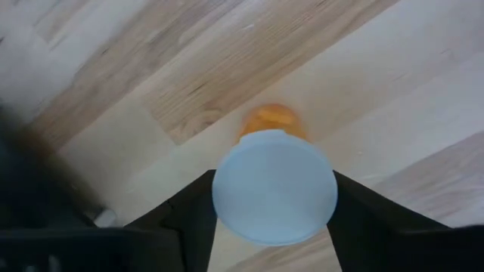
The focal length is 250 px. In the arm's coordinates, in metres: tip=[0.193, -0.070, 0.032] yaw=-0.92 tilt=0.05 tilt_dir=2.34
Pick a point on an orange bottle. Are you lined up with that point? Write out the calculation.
Orange bottle: pixel (273, 181)
Where the gripper would land: (267, 181)
Gap right in the image ≈ 0.001 m
Gap up in the image ≈ 0.013 m
Image right, in the arm's axes = (cos(yaw), sin(yaw)) = (cos(-0.92), sin(-0.92)) = (0.606, -0.796)
Image up, in the arm's axes = (-sin(yaw), cos(yaw)) = (0.796, 0.606)
Move = gap right * image right + gap up * image up = 0.001 * (0.606, -0.796) + 0.013 * (0.796, 0.606) = (0.011, 0.007) m
New position = tip + move = (0.193, -0.070) + (0.011, 0.007) = (0.204, -0.063) m
Length of the move = sqrt(0.011^2 + 0.007^2) = 0.013 m
Lined up (within 0.02 m)? 0.013 < 0.02, so yes
